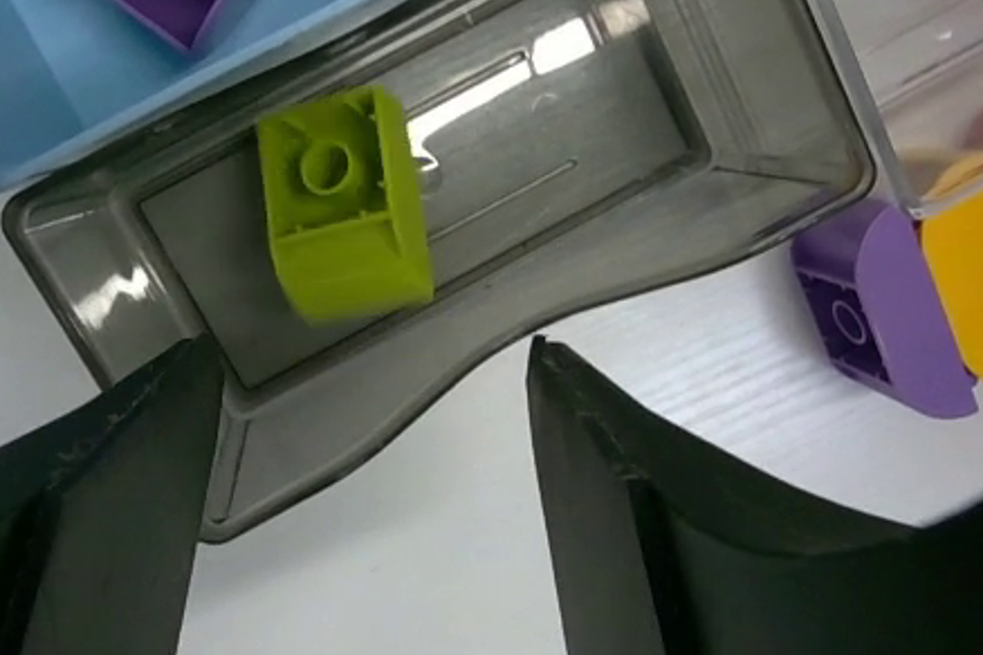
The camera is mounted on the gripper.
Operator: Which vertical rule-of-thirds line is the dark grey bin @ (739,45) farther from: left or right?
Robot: left
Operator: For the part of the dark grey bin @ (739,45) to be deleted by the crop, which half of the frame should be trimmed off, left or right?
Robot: right
